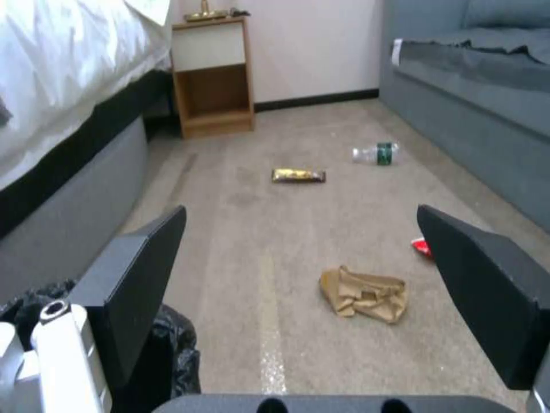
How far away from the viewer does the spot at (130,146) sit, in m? It's roughly 1.033 m from the lens.
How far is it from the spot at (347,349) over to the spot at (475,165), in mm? Roughly 749 mm.
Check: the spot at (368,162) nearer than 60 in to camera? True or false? True
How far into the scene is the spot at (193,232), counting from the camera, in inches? The camera is 34.0 in from the spot at (193,232).
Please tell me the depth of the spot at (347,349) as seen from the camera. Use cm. 52.5 cm or so.
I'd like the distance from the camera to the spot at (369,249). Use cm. Roughly 73.3 cm.
